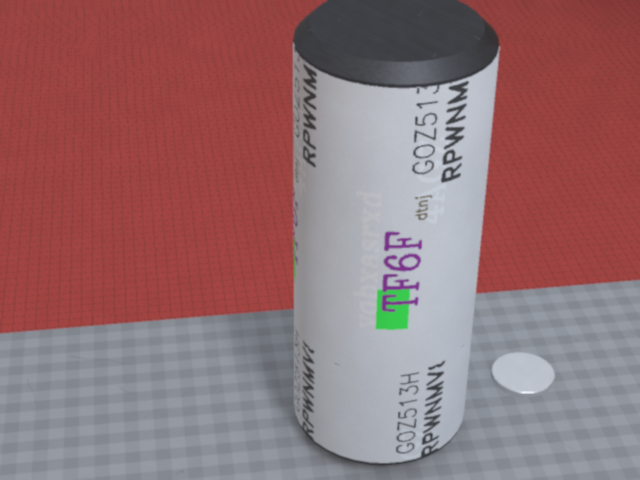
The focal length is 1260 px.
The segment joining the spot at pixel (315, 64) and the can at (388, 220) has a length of four centimetres.
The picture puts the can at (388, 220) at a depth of thirty-three centimetres.
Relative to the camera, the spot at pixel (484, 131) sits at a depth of thirty-three centimetres.
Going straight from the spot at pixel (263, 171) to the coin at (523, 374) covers one hundred thirty-seven centimetres.
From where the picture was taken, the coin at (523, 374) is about forty-one centimetres away.
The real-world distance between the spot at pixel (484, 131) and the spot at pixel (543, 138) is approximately one hundred fifty-six centimetres.
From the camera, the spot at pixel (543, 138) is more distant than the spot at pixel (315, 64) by one hundred fifty-four centimetres.
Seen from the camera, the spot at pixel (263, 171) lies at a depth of one hundred seventy-seven centimetres.
